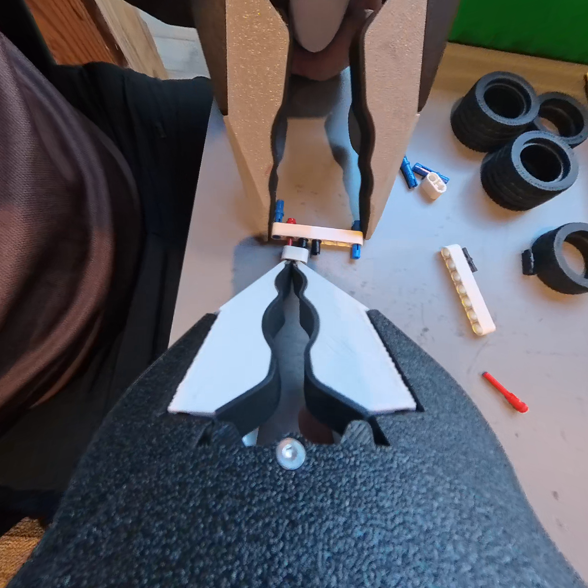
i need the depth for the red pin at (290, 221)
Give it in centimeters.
I'd estimate 15.5 centimeters.
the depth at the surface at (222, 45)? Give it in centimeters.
The depth is 10.0 centimeters.
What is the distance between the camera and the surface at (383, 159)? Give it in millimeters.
Estimated at 125 millimeters.
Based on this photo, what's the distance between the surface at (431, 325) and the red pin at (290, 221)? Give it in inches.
About 4.1 inches apart.
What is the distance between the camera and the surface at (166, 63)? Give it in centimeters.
97.8 centimeters from the camera.
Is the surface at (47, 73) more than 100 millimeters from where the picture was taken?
Yes.
